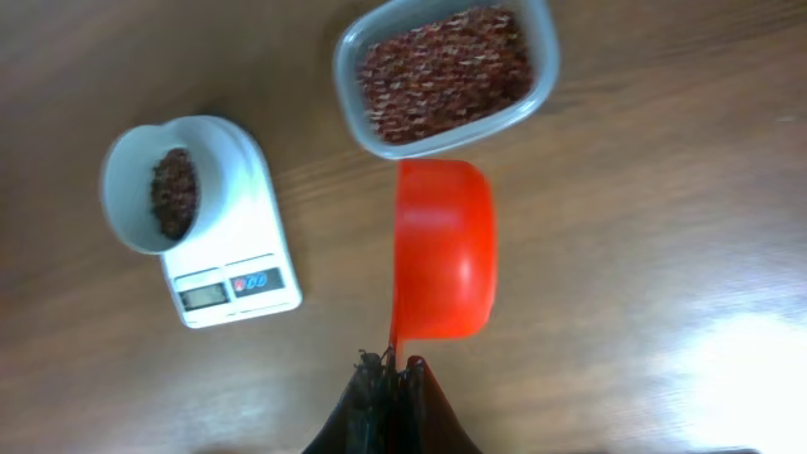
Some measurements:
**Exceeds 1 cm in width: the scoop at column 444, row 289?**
Yes

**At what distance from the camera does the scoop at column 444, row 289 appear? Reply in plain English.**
Roughly 11.7 cm from the viewpoint.

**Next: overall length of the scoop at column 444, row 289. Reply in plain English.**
My estimate is 5.5 cm.

